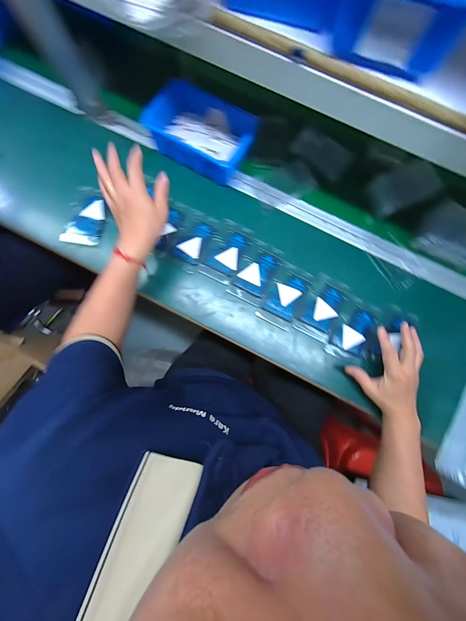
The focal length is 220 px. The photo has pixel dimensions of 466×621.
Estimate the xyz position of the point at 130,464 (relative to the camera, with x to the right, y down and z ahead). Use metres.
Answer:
(-0.073, 0.110, 0.157)

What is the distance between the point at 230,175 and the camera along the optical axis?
45.5 cm

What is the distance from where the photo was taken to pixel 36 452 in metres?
0.149

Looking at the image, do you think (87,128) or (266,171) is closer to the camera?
(266,171)

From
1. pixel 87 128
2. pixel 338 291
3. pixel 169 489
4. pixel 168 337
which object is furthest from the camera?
pixel 168 337

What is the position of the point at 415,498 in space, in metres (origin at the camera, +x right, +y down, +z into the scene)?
(0.284, 0.293, 0.342)

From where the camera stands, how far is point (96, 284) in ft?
1.153

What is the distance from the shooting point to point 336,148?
0.475 m

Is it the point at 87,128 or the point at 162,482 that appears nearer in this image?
the point at 162,482

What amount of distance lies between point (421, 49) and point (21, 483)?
0.501m

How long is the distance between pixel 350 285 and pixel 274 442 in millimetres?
379

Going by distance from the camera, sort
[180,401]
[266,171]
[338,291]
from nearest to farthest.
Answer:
[180,401]
[338,291]
[266,171]

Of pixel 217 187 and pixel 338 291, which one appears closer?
pixel 338 291

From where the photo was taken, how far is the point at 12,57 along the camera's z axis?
52.3 cm

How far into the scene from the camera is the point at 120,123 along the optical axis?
0.501 metres

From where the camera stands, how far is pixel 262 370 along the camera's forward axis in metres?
0.617

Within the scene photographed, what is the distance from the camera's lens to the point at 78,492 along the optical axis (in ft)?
0.461

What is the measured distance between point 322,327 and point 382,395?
0.151 meters

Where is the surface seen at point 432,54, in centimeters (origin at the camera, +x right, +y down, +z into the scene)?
(20.4, -26.2, 22.5)

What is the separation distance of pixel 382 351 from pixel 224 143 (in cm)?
50.8

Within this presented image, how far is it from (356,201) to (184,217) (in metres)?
0.373

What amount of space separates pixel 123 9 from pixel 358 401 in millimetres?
652

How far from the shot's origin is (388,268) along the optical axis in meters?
0.449
